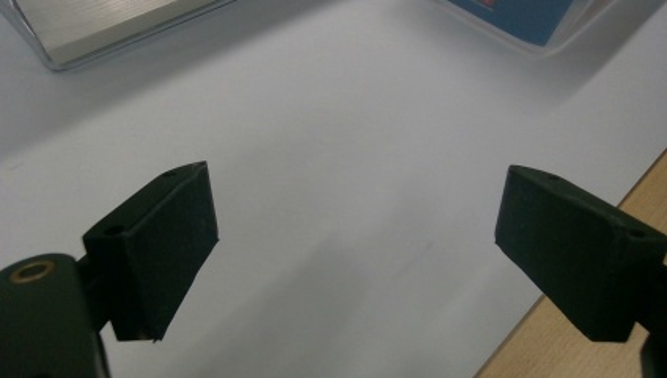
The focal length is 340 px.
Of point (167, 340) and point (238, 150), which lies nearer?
point (167, 340)

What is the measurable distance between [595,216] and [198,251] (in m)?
0.094

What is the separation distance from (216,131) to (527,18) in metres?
0.199

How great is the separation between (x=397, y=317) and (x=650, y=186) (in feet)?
0.485

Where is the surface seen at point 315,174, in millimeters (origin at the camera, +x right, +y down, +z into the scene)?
(-9, -7, 168)

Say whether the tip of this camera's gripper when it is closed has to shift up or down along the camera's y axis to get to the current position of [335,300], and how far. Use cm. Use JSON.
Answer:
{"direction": "down", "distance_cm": 4.9}

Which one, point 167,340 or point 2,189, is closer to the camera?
point 167,340

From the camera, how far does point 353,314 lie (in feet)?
0.443

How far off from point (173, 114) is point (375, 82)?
11.5 centimetres

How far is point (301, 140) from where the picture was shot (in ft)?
0.585

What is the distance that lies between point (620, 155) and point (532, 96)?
0.179 ft

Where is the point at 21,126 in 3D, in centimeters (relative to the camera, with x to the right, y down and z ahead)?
(-16.4, -3.3, 17.8)

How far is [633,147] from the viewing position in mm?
184

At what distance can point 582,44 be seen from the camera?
0.225 metres

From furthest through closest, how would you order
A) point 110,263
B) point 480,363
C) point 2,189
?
point 2,189, point 480,363, point 110,263

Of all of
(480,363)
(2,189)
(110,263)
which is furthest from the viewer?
(2,189)

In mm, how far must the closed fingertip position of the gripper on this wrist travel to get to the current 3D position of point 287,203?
59

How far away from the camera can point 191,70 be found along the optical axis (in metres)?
0.202

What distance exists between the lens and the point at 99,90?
19.2 cm

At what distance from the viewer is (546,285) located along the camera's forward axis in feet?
0.270

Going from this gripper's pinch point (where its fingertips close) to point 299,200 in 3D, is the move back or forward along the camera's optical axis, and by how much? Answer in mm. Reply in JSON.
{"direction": "forward", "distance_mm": 53}

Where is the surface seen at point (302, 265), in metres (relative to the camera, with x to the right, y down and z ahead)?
(-0.013, 0.032, 0.145)

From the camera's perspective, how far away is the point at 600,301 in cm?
6.9

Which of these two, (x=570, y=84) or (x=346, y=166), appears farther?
(x=570, y=84)

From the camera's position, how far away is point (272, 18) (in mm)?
229

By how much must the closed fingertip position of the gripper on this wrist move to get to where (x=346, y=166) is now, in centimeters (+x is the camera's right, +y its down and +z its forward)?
(0.2, -0.7, 6.3)

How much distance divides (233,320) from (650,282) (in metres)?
0.125
